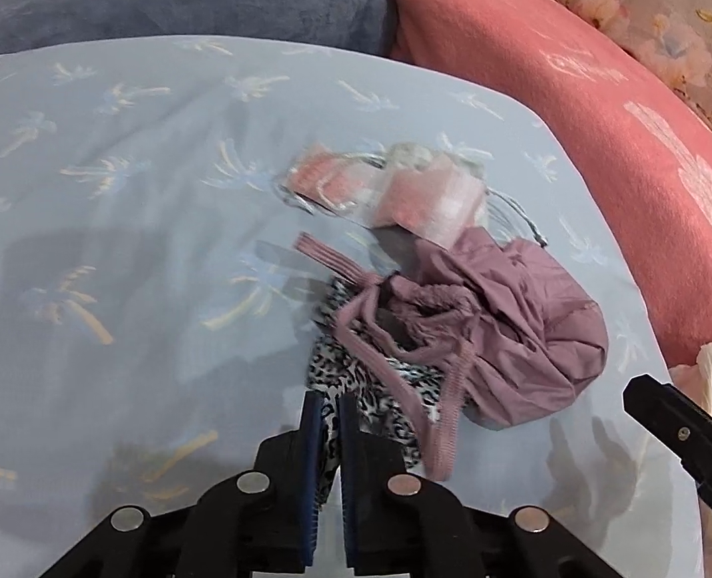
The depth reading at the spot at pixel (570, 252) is 27.6 centimeters.
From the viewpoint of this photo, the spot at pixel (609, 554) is 16.1 centimeters away.
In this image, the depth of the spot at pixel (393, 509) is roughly 7.3 centimeters.
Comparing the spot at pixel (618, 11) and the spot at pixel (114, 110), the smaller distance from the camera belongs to the spot at pixel (114, 110).
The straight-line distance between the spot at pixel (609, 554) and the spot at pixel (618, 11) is 119.6 centimeters.
